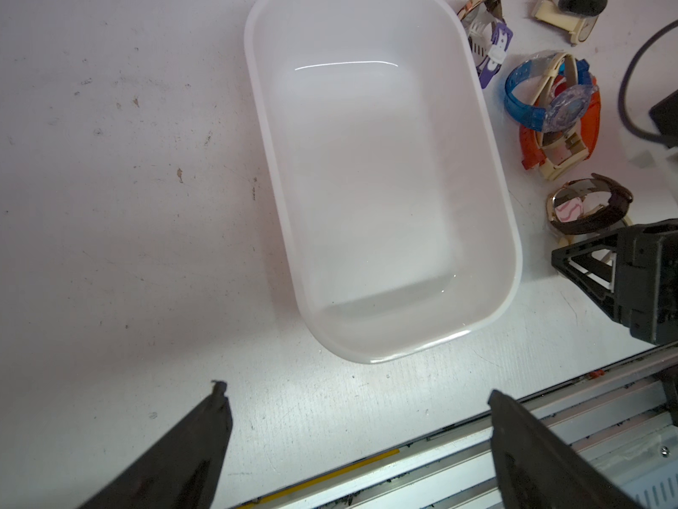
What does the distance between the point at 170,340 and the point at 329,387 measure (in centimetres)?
12.4

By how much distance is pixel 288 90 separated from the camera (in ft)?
0.810

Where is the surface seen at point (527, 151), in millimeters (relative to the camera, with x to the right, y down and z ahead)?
(194, -99, 278)

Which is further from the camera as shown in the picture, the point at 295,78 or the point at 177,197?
the point at 295,78

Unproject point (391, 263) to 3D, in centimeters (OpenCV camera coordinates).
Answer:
(4.7, 0.7, 24.6)

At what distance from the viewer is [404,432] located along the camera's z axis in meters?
0.238

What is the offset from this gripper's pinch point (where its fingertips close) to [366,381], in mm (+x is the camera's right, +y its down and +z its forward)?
(17, 50, 141)

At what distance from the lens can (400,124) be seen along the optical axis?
0.262 meters

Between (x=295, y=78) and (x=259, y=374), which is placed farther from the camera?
(x=295, y=78)

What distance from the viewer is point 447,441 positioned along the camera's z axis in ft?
0.797

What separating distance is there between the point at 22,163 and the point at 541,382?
17.91 inches

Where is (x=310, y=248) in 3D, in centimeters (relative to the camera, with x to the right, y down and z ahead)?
(-2.2, -0.5, 23.8)

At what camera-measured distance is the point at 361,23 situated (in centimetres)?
23.2

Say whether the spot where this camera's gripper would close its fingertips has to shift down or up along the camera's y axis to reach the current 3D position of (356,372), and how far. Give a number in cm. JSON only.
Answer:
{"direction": "down", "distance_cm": 4.2}

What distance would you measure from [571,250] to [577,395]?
13.5 centimetres

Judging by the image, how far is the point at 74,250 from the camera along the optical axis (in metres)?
0.214

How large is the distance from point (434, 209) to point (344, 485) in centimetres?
22.8

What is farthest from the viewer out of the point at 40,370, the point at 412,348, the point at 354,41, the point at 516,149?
the point at 516,149

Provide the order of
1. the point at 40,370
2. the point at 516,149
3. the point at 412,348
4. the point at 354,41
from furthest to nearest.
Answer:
1. the point at 516,149
2. the point at 354,41
3. the point at 40,370
4. the point at 412,348

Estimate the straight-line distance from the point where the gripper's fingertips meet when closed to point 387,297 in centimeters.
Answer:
15.2

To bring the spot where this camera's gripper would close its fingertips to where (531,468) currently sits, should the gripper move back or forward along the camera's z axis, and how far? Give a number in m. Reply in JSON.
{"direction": "back", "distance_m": 0.025}

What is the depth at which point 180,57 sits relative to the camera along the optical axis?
0.785 ft

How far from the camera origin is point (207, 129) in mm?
237

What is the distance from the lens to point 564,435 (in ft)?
0.851

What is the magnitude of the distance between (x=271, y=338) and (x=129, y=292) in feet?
0.349

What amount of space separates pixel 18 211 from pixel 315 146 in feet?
0.700
